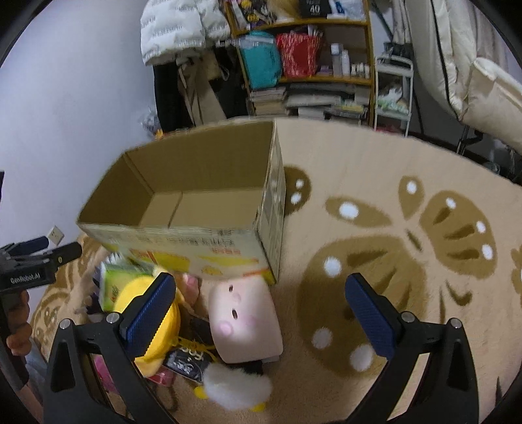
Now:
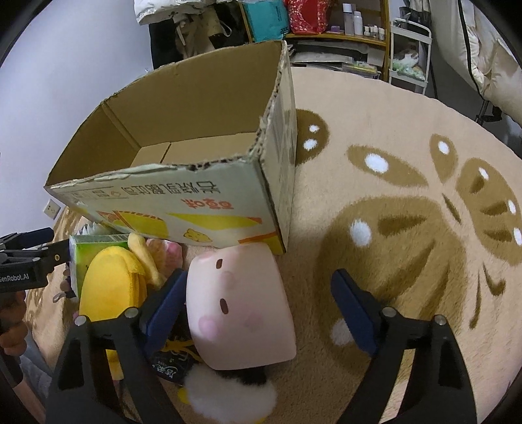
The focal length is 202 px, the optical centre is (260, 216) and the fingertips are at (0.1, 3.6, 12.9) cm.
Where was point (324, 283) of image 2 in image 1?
[304, 304]
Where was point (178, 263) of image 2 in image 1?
[195, 291]
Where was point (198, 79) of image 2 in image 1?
[207, 147]
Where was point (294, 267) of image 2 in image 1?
[282, 293]
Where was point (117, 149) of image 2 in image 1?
[136, 195]
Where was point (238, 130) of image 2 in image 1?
[239, 188]
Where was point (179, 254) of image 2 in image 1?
[196, 285]
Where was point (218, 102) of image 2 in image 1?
[223, 166]
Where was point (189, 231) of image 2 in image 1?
[206, 267]
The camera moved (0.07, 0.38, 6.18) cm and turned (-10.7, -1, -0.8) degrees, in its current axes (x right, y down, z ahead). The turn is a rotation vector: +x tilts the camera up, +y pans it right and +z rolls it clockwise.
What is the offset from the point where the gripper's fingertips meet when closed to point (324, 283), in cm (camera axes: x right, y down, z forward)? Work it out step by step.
Same point in image 1: (304, 304)
Lens distortion: too large to triangulate
Depth by eye ≈ 13.8 cm
Right of the camera ≈ 4.7 cm
Down from the camera ≈ 5.0 cm
From the fingertips = (right, down, depth) - fingertips = (4.7, 5.0, 13.8) - (0.1, 3.6, 12.9) = (4.6, 1.4, 0.9) cm
Would closing now pinch that exact spot? maybe
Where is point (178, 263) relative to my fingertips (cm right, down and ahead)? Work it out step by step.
Same point in image 1: (195, 291)
Lens distortion: small
Without the rotation = (195, 291) rotated by (10.7, 1, 0.8) degrees = (201, 249)
Parallax in x = 201 - 178 = 23 px
Pixels from centre = 201 - 260 = -59 px
Depth = (focal length * move right - pixels from centre * move ahead) / parallax = (202 * 0.07 - (-59) * 6.18) / 23 = (14.14 - (-364.62)) / 23 = 378.76 / 23 = 16.5 cm
Right of the camera ≈ -7.3 cm
Down from the camera ≈ 4.2 cm
From the fingertips = (right, down, depth) - fingertips = (-7.3, 4.2, 16.5) - (0.1, 3.6, 12.9) = (-7.4, 0.6, 3.6) cm
Would closing now pinch that exact spot? no
